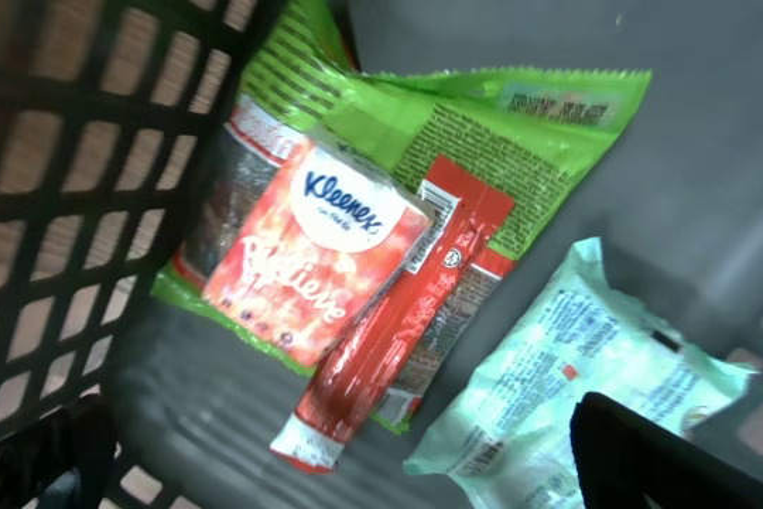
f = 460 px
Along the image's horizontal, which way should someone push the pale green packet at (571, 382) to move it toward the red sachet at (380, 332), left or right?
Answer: left
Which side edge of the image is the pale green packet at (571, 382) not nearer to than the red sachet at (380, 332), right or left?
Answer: left
